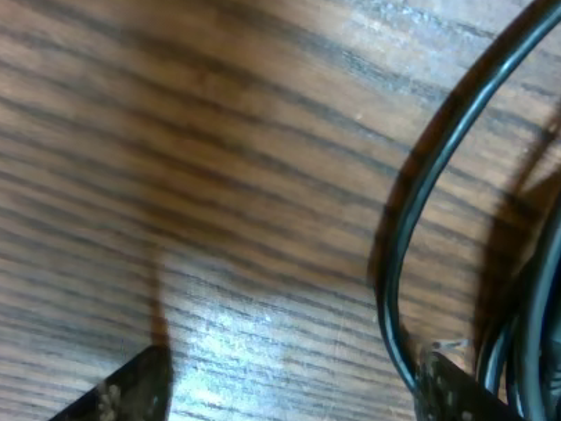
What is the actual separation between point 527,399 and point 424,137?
57mm

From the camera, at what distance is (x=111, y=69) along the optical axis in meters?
0.076

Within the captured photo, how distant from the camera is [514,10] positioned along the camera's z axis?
0.246 ft

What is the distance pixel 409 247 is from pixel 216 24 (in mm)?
55

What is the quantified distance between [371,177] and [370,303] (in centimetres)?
2.8

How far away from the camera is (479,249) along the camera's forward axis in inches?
3.58

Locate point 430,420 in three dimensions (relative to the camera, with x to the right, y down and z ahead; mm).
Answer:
(29, 40, 85)

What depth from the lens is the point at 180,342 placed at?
9.5cm

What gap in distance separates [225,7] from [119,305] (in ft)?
0.196

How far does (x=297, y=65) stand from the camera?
77 millimetres

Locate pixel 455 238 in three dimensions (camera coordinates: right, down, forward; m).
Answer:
(0.035, 0.006, 0.090)

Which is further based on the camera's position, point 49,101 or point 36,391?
point 36,391

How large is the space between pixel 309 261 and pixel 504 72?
0.162ft

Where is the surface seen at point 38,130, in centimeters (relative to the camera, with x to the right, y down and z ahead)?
(-4.2, -1.4, 7.9)

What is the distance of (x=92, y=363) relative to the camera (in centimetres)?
9.6

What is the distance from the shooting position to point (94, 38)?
0.243 ft

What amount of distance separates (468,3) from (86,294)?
88 millimetres

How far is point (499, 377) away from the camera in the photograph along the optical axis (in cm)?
9.7

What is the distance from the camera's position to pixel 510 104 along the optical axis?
81 millimetres
